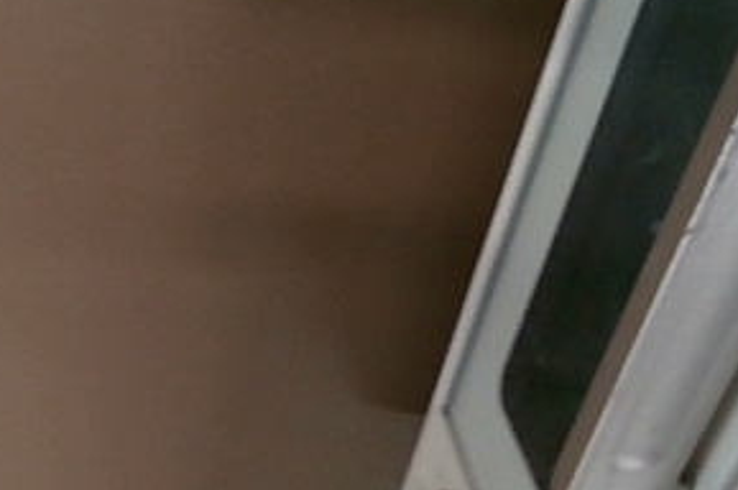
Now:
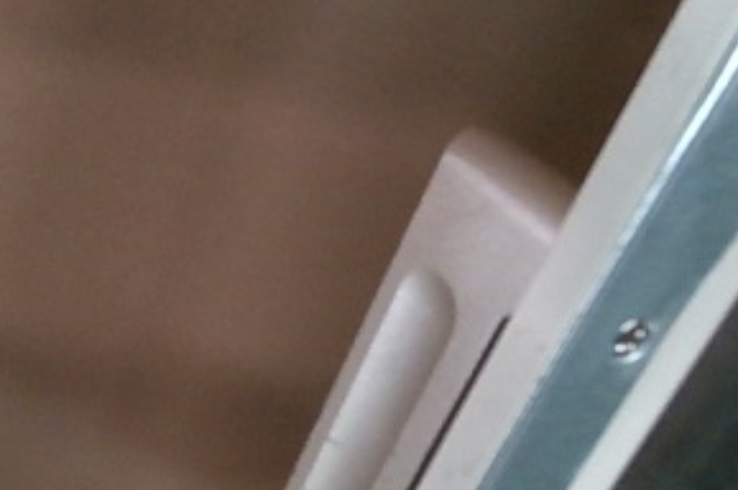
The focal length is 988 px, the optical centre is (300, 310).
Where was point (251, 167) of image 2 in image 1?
out of view
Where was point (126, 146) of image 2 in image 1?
out of view
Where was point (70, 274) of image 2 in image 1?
out of view
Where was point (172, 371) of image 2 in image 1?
[112, 10]
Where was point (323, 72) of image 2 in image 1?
out of view
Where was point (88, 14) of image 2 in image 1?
out of view
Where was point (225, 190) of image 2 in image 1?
out of view
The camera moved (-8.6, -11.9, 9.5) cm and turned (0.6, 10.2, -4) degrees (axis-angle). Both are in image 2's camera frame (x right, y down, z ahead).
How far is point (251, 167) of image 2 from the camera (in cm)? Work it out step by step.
Same point in image 1: out of view, so can't triangulate
Depth by eye ≈ 20.3 cm
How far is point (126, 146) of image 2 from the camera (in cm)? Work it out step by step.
Same point in image 1: out of view, so can't triangulate
Depth by eye ≈ 19.5 cm
